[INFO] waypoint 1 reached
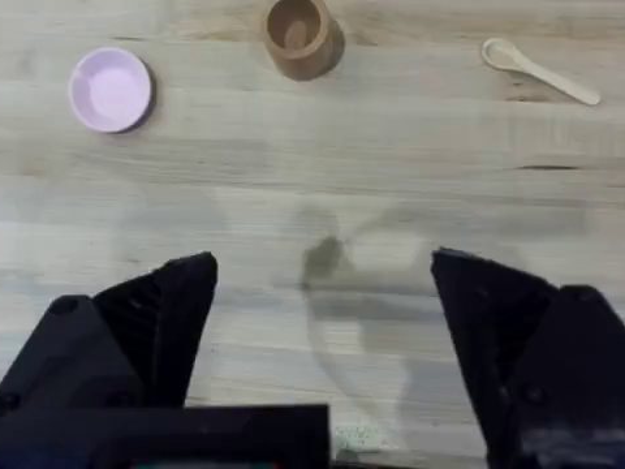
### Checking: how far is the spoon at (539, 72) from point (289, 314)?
approx. 31.0 cm

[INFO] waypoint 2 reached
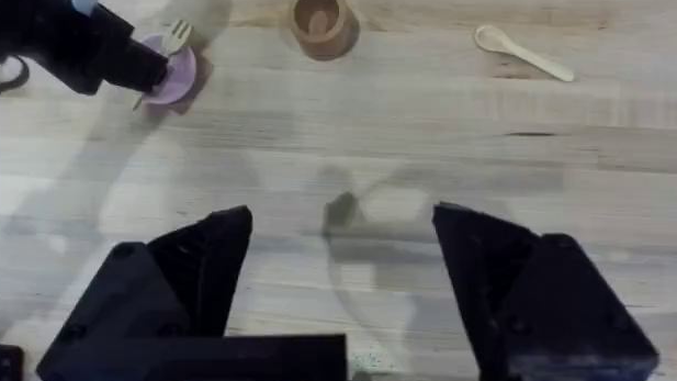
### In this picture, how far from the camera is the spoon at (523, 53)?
approx. 41.6 cm

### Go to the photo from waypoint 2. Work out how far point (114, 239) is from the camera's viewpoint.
approx. 45.8 cm

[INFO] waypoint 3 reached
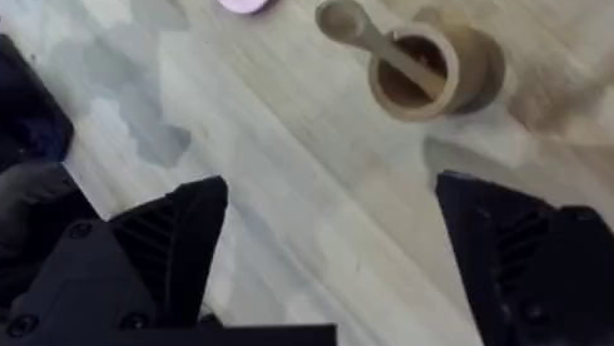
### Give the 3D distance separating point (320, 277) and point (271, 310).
approx. 8.1 cm

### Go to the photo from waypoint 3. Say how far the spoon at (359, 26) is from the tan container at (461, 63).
approx. 6.1 cm

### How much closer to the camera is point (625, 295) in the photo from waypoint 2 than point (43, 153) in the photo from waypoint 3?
22.3 cm

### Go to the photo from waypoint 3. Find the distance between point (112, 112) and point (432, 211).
approx. 39.9 cm

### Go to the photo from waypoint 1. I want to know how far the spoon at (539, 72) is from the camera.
approx. 41.3 cm

